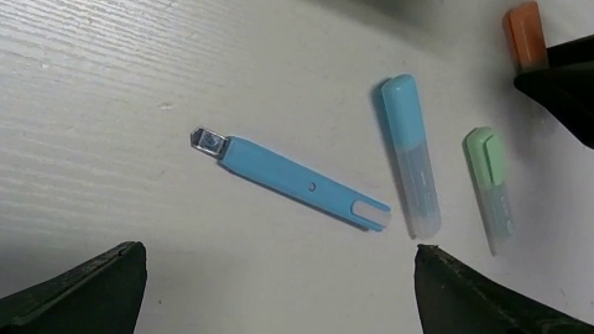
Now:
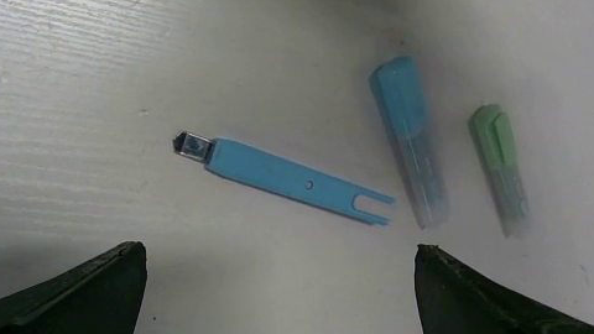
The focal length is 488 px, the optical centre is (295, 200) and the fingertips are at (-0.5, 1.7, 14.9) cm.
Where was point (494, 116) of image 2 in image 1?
[486, 139]
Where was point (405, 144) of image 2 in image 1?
[402, 156]
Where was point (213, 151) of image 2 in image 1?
[227, 148]
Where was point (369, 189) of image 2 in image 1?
[367, 196]
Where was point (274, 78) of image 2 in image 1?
[287, 85]
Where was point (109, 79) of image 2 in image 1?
[138, 73]
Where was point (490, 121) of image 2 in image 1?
[482, 143]
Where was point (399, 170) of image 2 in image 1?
[395, 181]
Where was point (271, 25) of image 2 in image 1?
[288, 35]
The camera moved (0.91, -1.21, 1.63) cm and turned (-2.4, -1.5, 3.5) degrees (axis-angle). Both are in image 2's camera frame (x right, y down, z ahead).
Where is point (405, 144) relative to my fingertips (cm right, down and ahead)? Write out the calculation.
Same point in image 1: (402, 156)
Lens distortion: small
Corrected for the turn = (402, 156) rotated by (2.4, 1.5, -3.5) degrees = (412, 128)
Disparity in y = 128 − 144 = -16 px
Pixels from centre = 128 − 200 = -72 px
Depth = (focal length × move down − pixels from centre × move ahead) ÷ disparity = (488 × (-1.21) − (-72) × 1.63) ÷ (-16) = (-590.48 − (-117.36)) ÷ (-16) = -473.12 ÷ (-16) = 29.6 cm
Right of the camera = (x − centre x) × depth ÷ focal length = (405 − 295) × 29.6 ÷ 488 = 6.7 cm
Down from the camera = (y − centre y) × depth ÷ focal length = (144 − 200) × 29.6 ÷ 488 = -3.4 cm
Offset = (right, down, depth) − fingertips = (6.7, -3.4, 29.6) − (-0.5, 1.7, 14.9) = (7.2, -5.1, 14.7) cm
Between the fingers? no
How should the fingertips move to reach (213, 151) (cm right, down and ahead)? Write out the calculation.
Same point in image 1: (227, 148)
Lens distortion: small
Corrected for the turn = (227, 148) rotated by (2.4, 1.5, -3.5) degrees = (236, 131)
Disparity in x = 236 − 213 = 23 px
Pixels from centre = 236 − 295 = -59 px
Depth = (focal length × move right − pixels from centre × move ahead) ÷ disparity = (488 × 0.91 − (-59) × 1.63) ÷ 23 = (444.08 − (-96.17)) ÷ 23 = 540.25 ÷ 23 = 23.5 cm
Right of the camera = (x − centre x) × depth ÷ focal length = (213 − 295) × 23.5 ÷ 488 = -3.9 cm
Down from the camera = (y − centre y) × depth ÷ focal length = (151 − 200) × 23.5 ÷ 488 = -2.4 cm
Offset = (right, down, depth) − fingertips = (-3.9, -2.4, 23.5) − (-0.5, 1.7, 14.9) = (-3.4, -4.1, 8.6) cm
Between the fingers? no
